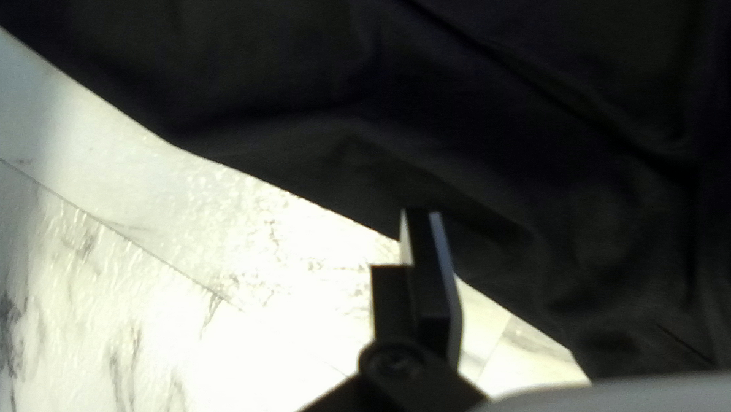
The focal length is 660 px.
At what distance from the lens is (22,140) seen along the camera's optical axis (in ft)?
1.173

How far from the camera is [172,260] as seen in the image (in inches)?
13.06

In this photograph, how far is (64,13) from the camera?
0.320m

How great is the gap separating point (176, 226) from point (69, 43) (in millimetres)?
102

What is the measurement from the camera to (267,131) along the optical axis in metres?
0.267

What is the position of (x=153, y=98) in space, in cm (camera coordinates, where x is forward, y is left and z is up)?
(30.7, 9.8, 5.0)

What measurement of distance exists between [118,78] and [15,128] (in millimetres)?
87

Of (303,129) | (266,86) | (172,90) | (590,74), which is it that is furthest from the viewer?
(172,90)

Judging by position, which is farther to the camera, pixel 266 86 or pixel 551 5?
pixel 266 86

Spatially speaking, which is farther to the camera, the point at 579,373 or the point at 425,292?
the point at 579,373

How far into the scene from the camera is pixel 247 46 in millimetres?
281

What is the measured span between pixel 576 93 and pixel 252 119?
4.98 inches

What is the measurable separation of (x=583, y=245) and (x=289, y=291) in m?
0.135

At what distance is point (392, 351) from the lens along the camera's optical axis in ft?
0.337

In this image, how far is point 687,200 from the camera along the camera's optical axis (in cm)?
22.3

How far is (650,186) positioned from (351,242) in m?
0.122

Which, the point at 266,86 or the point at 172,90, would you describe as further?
the point at 172,90

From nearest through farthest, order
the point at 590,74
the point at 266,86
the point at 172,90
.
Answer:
1. the point at 590,74
2. the point at 266,86
3. the point at 172,90

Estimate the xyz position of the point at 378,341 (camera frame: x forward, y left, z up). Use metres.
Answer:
(0.106, -0.002, -0.022)

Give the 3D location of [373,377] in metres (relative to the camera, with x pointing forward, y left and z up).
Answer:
(0.098, -0.001, -0.026)

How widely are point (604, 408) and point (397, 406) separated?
30 millimetres

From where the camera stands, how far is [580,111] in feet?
0.782

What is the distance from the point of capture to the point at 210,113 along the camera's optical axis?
0.295 metres
